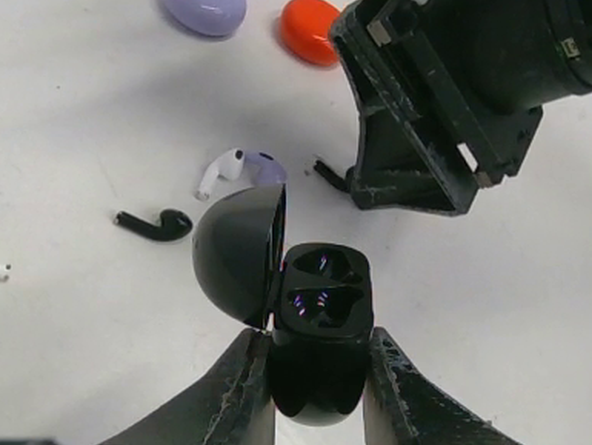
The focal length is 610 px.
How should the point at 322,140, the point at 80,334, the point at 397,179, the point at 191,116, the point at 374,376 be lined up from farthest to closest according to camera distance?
the point at 322,140
the point at 191,116
the point at 397,179
the point at 80,334
the point at 374,376

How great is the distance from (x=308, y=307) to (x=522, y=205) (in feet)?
1.061

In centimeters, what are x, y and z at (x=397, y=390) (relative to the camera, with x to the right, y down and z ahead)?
(1.7, 2.8, 9.9)

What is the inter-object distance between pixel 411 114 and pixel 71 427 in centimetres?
17.6

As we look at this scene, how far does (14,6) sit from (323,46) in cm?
17.2

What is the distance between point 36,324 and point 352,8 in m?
0.170

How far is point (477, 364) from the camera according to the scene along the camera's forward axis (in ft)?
1.014

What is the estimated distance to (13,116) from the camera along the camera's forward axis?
27.7 cm

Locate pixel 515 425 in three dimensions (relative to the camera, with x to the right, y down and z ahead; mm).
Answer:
(113, 104, 297)

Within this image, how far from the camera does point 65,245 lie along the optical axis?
9.92 inches

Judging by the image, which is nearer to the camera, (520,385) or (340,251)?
(340,251)

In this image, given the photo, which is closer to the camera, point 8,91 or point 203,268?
point 203,268

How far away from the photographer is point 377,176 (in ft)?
1.003

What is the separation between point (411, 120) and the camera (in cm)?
25.0

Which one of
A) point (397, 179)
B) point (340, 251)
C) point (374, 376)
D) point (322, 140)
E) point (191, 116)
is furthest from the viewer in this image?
point (322, 140)

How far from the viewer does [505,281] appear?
0.355 metres

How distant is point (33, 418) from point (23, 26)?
0.197 m

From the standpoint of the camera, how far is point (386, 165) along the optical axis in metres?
0.297

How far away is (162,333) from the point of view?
0.812 feet

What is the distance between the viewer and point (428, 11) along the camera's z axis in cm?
23.0

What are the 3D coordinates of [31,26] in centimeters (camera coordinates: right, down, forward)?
(-13.1, -9.7, 31.1)

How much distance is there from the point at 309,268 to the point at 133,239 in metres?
0.150

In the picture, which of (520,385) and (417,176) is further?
(520,385)
